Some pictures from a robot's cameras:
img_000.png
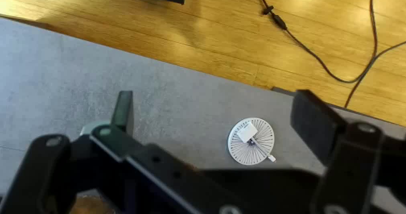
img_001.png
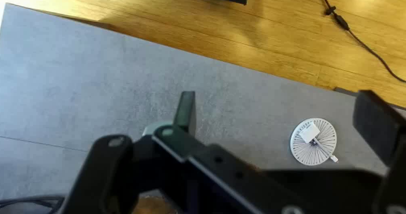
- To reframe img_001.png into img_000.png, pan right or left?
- right
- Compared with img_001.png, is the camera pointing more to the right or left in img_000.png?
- right
